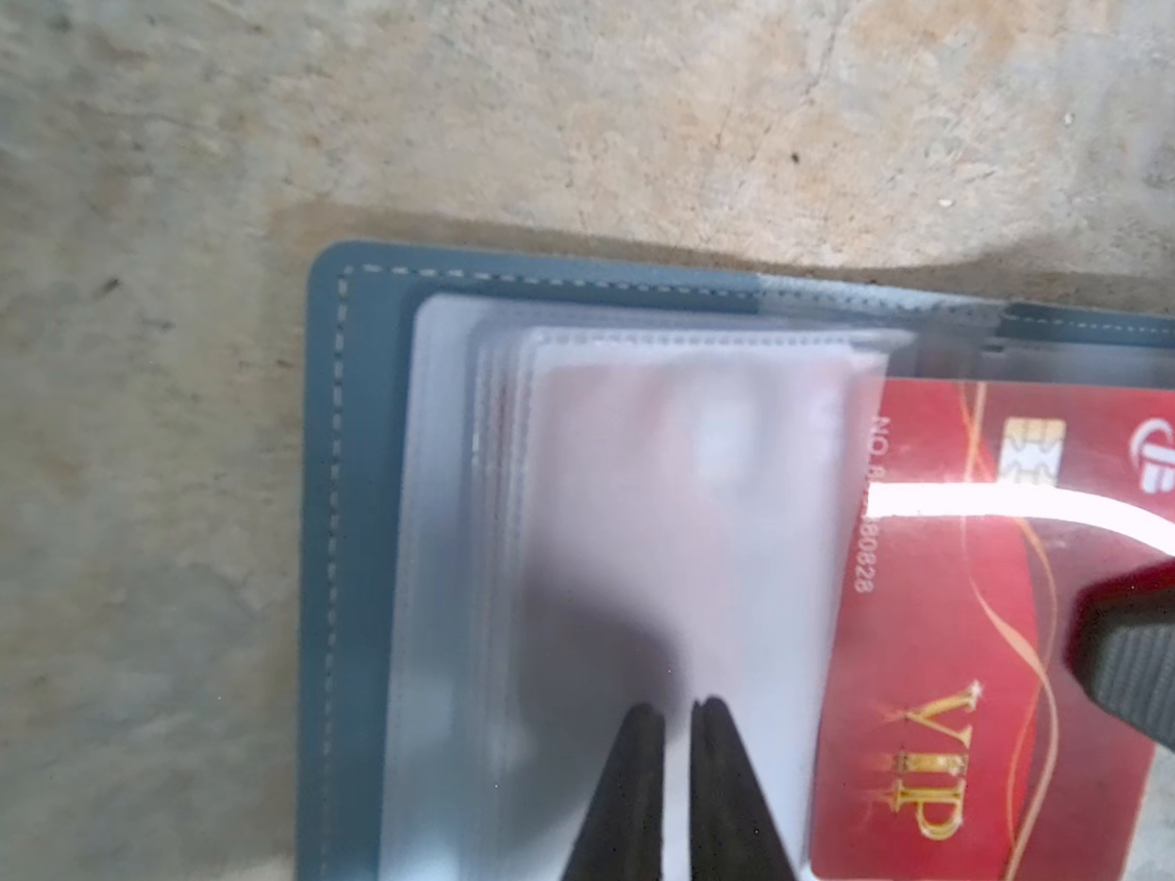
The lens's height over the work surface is 0.09 metres.
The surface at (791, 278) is 0.00 metres above the work surface.
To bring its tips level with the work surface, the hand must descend 0.02 metres.
